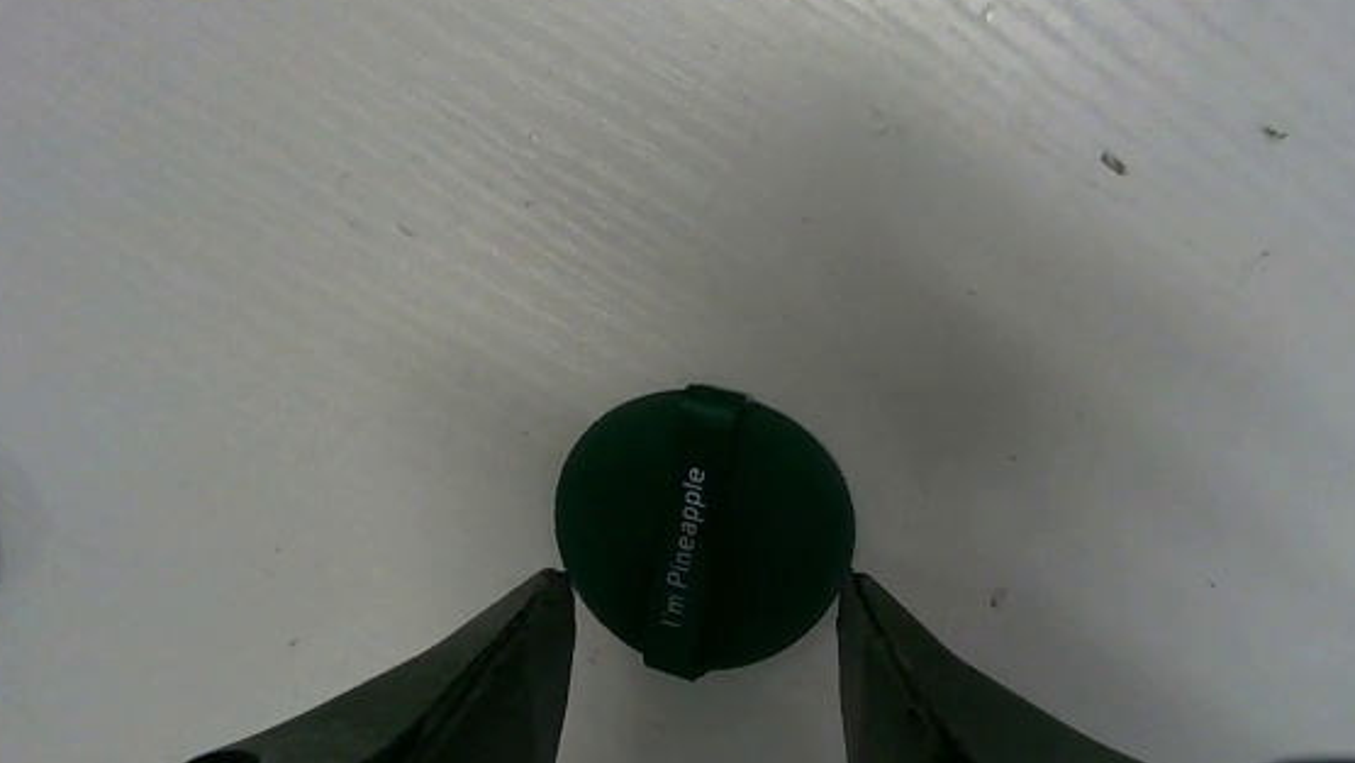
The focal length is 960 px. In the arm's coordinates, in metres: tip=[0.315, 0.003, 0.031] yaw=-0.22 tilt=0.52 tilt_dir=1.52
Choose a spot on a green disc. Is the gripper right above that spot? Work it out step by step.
Green disc: pixel (703, 508)
Where the gripper would land: (714, 553)
Error right in the image ≈ -0.002 m
Error up in the image ≈ 0.008 m
Image right, in the arm's axes = (cos(yaw), sin(yaw)) = (cos(-0.22), sin(-0.22)) = (0.976, -0.218)
Image up, in the arm's axes = (-sin(yaw), cos(yaw)) = (0.218, 0.976)
Move = error right × image right + error up × image up = -0.002 × (0.976, -0.218) + 0.008 × (0.218, 0.976) = (0.000, 0.008) m
Goal = tip + move = (0.315, 0.003) + (0.000, 0.008) = (0.315, 0.011) m
Distance to move = √(0.000² + 0.008²) = 0.008 m
Lined up (within 0.02 m)? 0.008 < 0.02, so yes
